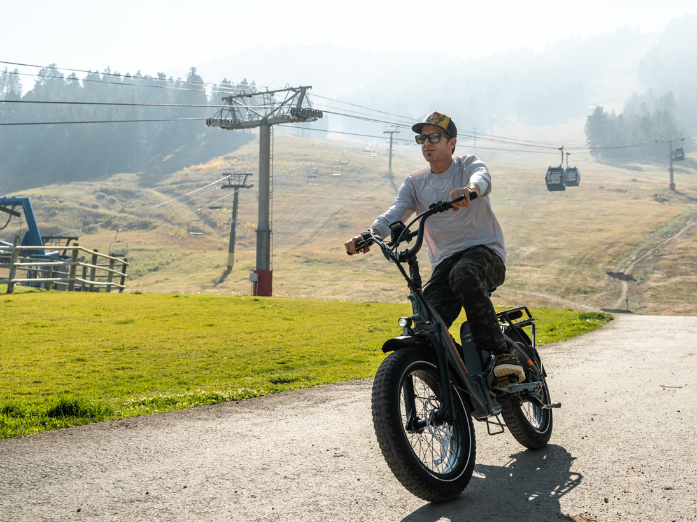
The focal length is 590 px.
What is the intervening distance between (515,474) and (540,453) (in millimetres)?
572

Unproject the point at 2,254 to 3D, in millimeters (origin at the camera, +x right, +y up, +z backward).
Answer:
(-13549, 249, -23041)

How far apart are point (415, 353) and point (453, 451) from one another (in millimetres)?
667

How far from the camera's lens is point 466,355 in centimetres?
395

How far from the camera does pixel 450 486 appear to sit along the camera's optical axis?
3.36 m

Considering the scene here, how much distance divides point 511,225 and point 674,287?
2556cm

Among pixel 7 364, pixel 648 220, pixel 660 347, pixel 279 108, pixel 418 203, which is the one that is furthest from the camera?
pixel 648 220

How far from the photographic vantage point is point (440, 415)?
3509 millimetres

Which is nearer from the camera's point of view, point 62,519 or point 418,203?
point 62,519

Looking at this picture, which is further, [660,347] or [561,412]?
[660,347]

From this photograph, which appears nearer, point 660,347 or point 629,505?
point 629,505

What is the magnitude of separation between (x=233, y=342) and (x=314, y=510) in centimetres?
685

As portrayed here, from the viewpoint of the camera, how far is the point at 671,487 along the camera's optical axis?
3.48 metres

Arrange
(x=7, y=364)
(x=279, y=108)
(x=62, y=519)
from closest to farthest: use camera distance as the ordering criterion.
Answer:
(x=62, y=519) → (x=7, y=364) → (x=279, y=108)

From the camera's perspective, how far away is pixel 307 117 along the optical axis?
3166 centimetres

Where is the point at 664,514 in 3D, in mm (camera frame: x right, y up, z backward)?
(1635, -1312, -3104)

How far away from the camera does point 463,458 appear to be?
3536 millimetres

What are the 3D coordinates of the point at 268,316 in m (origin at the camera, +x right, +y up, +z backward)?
(-1.83, -1.29, -13.64)

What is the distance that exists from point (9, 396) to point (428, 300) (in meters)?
4.55

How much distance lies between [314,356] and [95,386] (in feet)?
10.8

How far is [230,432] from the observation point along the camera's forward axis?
4853 mm

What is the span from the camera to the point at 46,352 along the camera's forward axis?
822cm

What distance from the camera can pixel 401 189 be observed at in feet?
14.5
